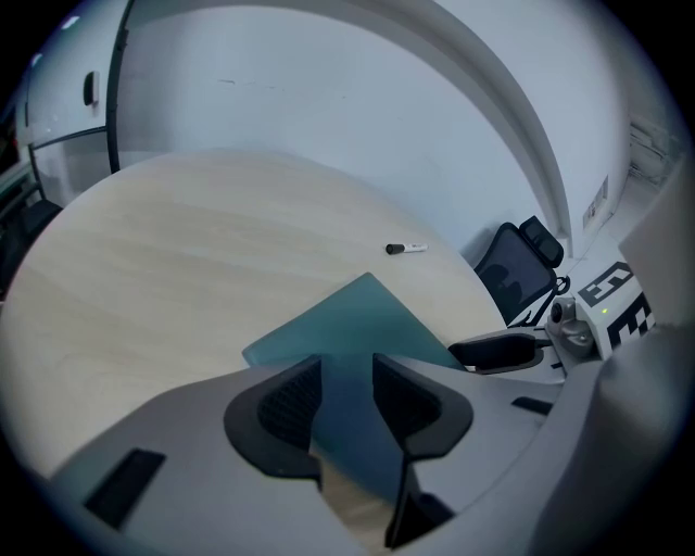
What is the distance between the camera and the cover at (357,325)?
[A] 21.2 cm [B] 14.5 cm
B
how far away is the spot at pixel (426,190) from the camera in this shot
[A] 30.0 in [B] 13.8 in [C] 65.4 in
A
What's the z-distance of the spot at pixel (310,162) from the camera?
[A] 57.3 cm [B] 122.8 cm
A
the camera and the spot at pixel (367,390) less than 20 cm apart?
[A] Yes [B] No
A
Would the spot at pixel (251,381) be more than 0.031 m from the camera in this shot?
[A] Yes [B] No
A
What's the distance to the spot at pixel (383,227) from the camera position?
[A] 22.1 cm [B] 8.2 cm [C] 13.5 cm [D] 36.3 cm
D
